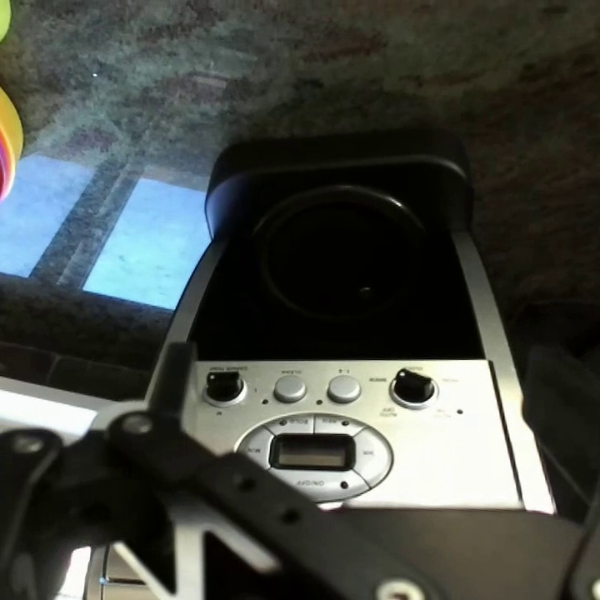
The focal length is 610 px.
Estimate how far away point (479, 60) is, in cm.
41.1
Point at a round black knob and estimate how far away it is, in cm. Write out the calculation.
Pixel: (414, 386)
Edge pixels: (393, 382), (430, 398)
Apparent size = sqrt((430 - 393)**2 + (398 - 382)**2) = 40 px
Physical size ~ 1.7 cm
Distance from the camera = focal length * physical size / apparent size = 610 * 1.7 / 40 = 25.9 cm
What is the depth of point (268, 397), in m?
0.269
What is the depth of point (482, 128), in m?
0.441
